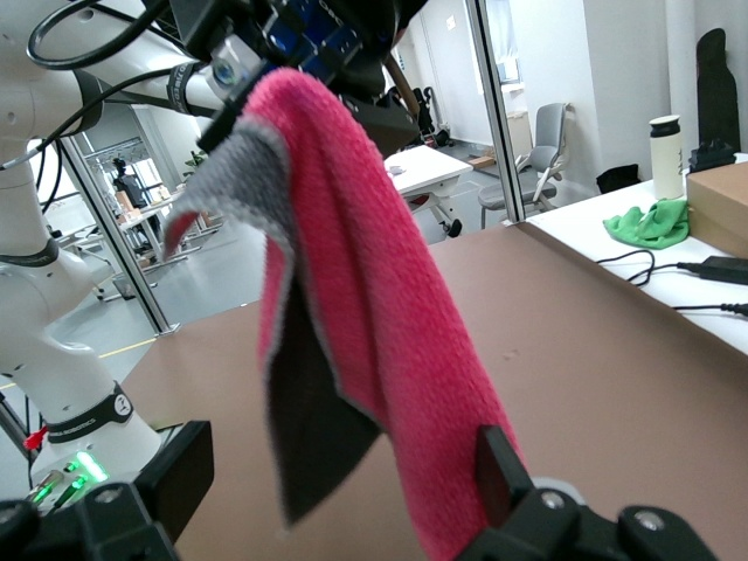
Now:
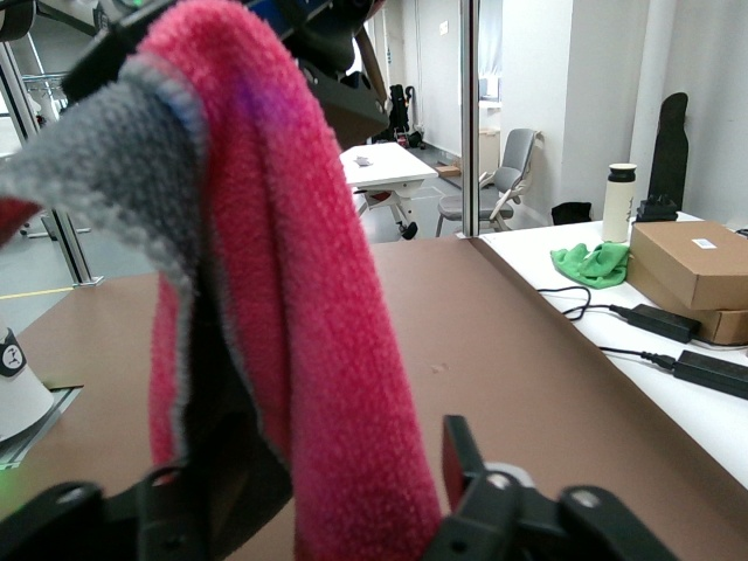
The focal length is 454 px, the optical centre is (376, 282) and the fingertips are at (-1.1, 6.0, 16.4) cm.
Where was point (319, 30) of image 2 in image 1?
[355, 69]
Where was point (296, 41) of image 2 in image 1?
[338, 81]
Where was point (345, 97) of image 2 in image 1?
[381, 116]
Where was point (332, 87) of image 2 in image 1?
[370, 110]
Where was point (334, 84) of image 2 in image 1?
[371, 108]
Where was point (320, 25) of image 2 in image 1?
[355, 64]
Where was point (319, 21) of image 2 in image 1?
[354, 62]
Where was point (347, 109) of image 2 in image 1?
[383, 125]
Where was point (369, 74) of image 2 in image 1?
[401, 91]
